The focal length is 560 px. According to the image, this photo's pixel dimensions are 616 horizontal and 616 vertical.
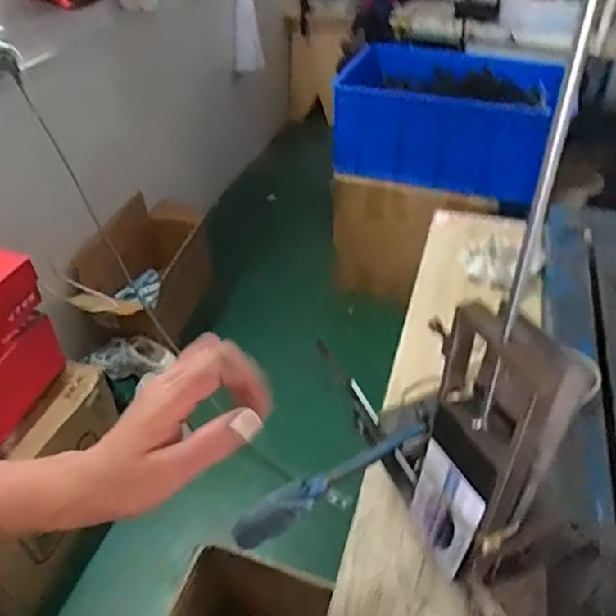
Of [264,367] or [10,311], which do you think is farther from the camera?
[264,367]

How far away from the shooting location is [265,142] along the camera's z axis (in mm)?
2407

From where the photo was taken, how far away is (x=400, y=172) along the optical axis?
147.4 centimetres

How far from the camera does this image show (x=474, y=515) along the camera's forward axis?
1.107 ft

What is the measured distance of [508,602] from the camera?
1.442 feet

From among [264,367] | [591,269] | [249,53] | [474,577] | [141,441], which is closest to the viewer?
[141,441]

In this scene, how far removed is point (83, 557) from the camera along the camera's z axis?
3.625 ft

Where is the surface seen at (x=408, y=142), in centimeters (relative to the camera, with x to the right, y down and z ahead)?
(25.5, -42.2, 142.8)

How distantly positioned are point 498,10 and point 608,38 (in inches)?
11.38

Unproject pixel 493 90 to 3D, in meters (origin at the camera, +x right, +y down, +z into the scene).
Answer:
(0.494, -0.579, 1.494)

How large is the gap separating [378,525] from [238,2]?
5.752ft

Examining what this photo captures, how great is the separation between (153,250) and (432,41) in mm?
989

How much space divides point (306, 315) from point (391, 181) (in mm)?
454

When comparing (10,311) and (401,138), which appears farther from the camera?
(401,138)

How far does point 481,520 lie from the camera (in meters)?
0.34

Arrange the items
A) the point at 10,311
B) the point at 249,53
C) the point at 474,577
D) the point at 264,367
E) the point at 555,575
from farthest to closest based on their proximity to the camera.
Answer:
the point at 249,53 > the point at 264,367 > the point at 10,311 > the point at 555,575 > the point at 474,577

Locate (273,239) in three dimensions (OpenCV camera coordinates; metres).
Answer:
(-0.140, -0.276, 2.263)

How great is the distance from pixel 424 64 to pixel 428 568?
4.438 ft

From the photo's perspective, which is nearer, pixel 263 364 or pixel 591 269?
pixel 591 269

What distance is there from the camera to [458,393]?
33.5cm

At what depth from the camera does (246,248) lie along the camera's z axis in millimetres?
2206

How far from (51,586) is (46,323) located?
0.50m

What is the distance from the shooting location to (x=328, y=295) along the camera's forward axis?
162.5 centimetres
